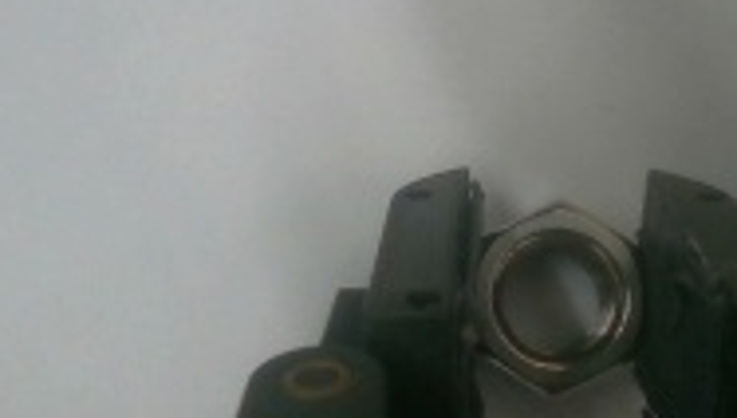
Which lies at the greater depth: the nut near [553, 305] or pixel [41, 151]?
Pixel [41, 151].
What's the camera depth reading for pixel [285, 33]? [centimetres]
Approx. 12 cm.
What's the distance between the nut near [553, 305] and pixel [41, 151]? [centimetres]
Approx. 7 cm.
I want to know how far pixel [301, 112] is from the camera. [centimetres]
Approx. 12 cm.
